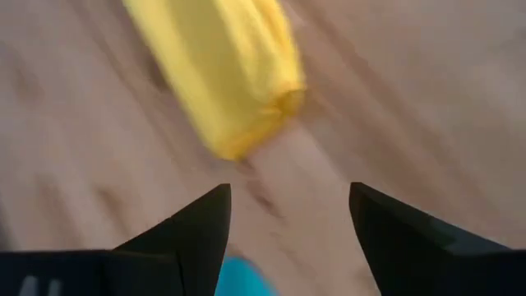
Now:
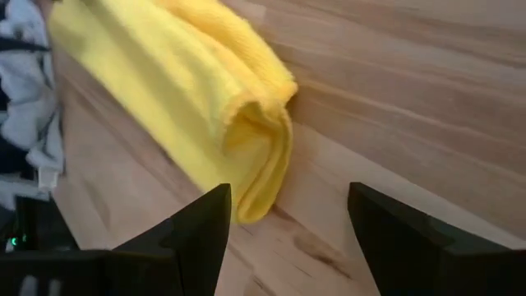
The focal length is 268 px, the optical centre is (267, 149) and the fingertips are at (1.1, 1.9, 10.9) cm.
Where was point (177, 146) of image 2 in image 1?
[185, 79]
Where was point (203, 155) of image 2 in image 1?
[208, 95]
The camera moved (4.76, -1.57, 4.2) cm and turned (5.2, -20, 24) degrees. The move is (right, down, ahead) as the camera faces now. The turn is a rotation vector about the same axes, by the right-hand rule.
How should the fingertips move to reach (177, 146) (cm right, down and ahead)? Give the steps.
Match in image 1: (185, 79)
Lens distortion: small
Without the rotation = (185, 79) rotated by (-5.2, 20, -24) degrees = (264, 125)
Parallax in x = 264 − 177 = 87 px
Pixels from centre = 264 − 267 = -3 px
Depth = (focal length × move right − pixels from centre × move ahead) ÷ parallax = (268 × 4.76 − (-3) × 4.2) ÷ 87 = (1275.68 − (-12.6)) ÷ 87 = 1288.28 ÷ 87 = 14.8 cm
Right of the camera = (x − centre x) × depth ÷ focal length = (177 − 267) × 14.8 ÷ 268 = -5.0 cm
Down from the camera = (y − centre y) × depth ÷ focal length = (146 − 149) × 14.8 ÷ 268 = -0.2 cm
Offset = (right, down, depth) − fingertips = (-5.0, -0.2, 14.8) − (1.1, 1.9, 10.9) = (-6.1, -2.1, 3.9) cm
Would closing now pinch that exact spot? no
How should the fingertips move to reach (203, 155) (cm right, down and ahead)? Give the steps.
Match in image 1: (208, 95)
Lens distortion: small
Without the rotation = (208, 95) rotated by (-5.2, 20, -24) degrees = (289, 129)
Parallax in x = 289 − 203 = 86 px
Pixels from centre = 289 − 267 = 22 px
Depth = (focal length × move right − pixels from centre × move ahead) ÷ parallax = (268 × 4.76 − 22 × 4.2) ÷ 86 = (1275.68 − 92.4) ÷ 86 = 1183.28 ÷ 86 = 13.8 cm
Right of the camera = (x − centre x) × depth ÷ focal length = (203 − 267) × 13.8 ÷ 268 = -3.3 cm
Down from the camera = (y − centre y) × depth ÷ focal length = (155 − 149) × 13.8 ÷ 268 = 0.3 cm
Offset = (right, down, depth) − fingertips = (-3.3, 0.3, 13.8) − (1.1, 1.9, 10.9) = (-4.4, -1.6, 2.9) cm
Would closing now pinch that exact spot? no
